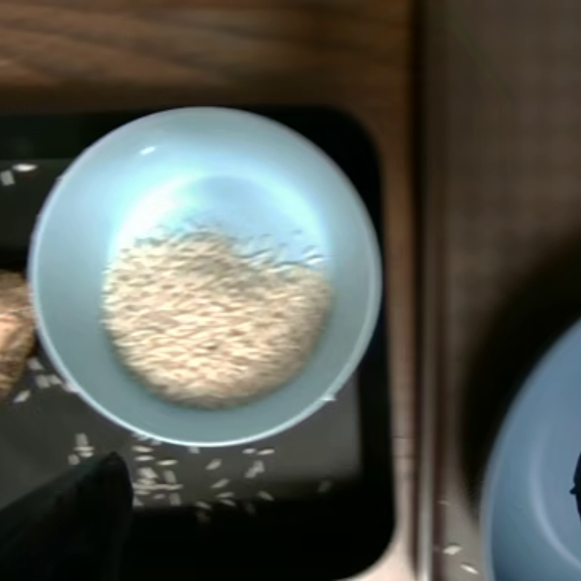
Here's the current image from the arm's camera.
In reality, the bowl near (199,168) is 12.0cm wide.
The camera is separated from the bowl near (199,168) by 21.6cm.
